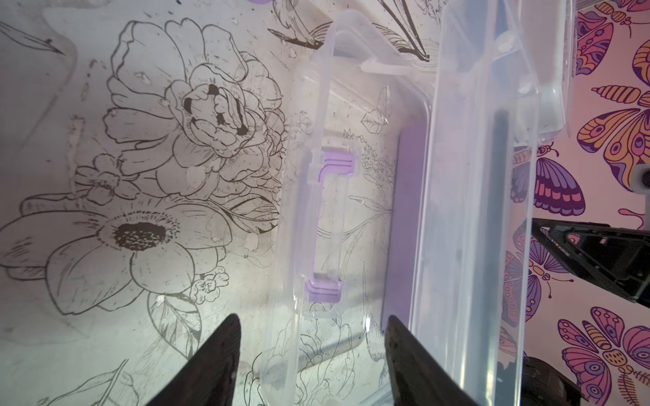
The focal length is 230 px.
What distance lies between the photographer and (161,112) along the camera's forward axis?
13.2 centimetres

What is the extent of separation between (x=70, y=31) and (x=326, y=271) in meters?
0.21

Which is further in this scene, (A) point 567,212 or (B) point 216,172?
(A) point 567,212

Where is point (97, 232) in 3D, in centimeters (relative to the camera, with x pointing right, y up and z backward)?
(-11.2, -1.6, -11.7)

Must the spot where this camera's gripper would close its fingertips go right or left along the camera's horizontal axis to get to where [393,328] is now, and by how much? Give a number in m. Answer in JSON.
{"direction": "right", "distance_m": 0.030}

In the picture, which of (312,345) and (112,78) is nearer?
(112,78)

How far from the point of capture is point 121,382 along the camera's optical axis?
124mm

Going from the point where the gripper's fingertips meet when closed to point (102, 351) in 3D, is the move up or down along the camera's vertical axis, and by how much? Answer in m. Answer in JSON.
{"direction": "down", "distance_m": 0.024}

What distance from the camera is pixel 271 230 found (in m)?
0.18

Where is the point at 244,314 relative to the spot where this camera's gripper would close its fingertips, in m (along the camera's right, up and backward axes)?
(-0.052, -0.029, -0.072)

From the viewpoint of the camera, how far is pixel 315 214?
0.20 meters

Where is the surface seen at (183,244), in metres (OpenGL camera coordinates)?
(-0.081, -0.026, -0.141)

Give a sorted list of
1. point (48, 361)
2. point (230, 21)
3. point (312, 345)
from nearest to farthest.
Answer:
point (48, 361) → point (230, 21) → point (312, 345)

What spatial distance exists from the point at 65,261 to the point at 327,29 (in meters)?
0.24

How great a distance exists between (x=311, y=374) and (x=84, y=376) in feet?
0.53

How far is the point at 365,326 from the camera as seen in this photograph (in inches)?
10.06

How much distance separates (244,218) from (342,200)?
0.311ft

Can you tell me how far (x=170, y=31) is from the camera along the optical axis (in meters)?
0.13

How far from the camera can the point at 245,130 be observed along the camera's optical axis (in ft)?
0.54

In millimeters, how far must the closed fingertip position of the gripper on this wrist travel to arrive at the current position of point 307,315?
115

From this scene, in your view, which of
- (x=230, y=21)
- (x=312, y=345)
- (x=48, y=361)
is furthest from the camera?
(x=312, y=345)

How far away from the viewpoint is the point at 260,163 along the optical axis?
17.1 centimetres

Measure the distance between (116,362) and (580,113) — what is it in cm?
88.7

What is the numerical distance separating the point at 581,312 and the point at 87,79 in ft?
2.95

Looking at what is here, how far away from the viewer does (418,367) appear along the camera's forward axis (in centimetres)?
6.7

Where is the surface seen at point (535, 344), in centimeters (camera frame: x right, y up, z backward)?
(57.1, -35.3, -58.8)

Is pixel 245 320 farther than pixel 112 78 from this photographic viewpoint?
Yes
